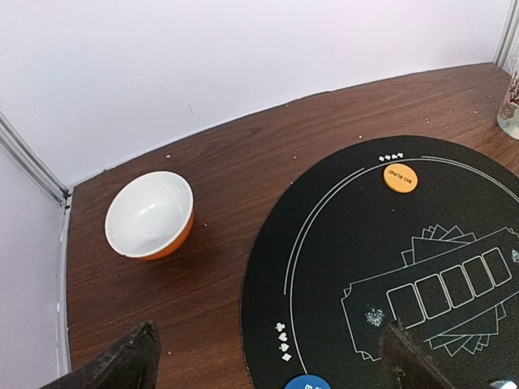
> If this photo were flipped top to bottom, which half would the bowl near column 148, row 223 appear in, right or left?
left
> Which direction, left or right, would you tug the bowl near column 148, row 223 to get it nearer the middle of the image?
right
